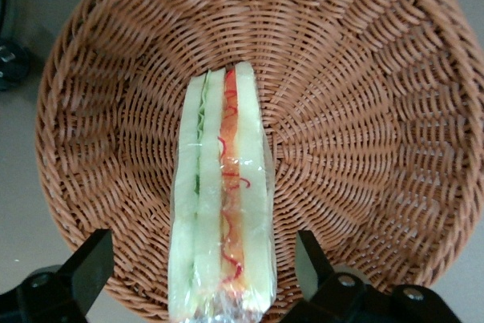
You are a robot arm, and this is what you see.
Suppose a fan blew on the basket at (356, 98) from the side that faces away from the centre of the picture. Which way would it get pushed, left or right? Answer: left
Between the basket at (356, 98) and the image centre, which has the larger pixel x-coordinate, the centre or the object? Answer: the object
